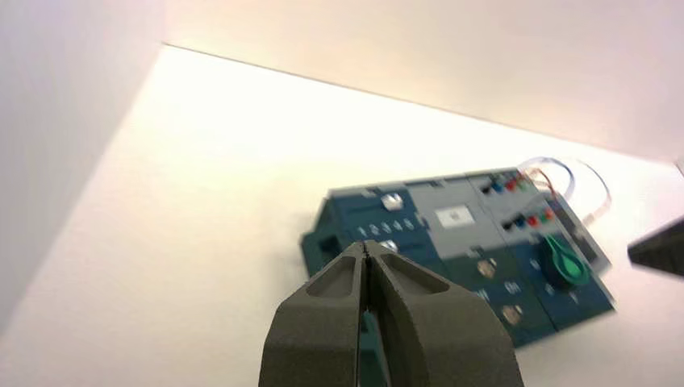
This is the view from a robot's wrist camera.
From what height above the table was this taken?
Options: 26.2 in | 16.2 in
16.2 in
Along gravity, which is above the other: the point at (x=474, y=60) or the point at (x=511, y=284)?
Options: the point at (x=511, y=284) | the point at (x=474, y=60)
the point at (x=474, y=60)
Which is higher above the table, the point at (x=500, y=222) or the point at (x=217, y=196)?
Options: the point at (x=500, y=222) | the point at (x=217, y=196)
the point at (x=500, y=222)
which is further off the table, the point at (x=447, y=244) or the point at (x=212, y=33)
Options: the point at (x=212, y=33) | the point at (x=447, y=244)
the point at (x=447, y=244)
